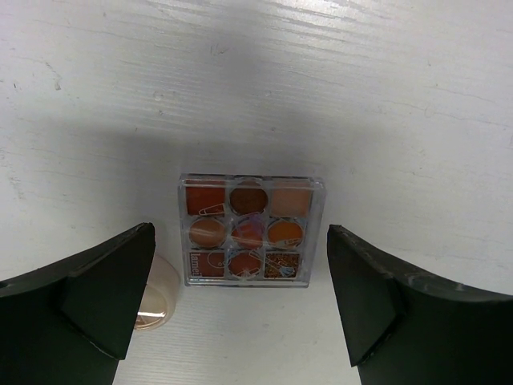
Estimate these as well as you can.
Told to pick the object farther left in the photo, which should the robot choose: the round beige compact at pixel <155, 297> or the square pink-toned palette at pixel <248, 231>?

the round beige compact

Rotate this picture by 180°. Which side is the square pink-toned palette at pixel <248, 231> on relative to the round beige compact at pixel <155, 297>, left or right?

left

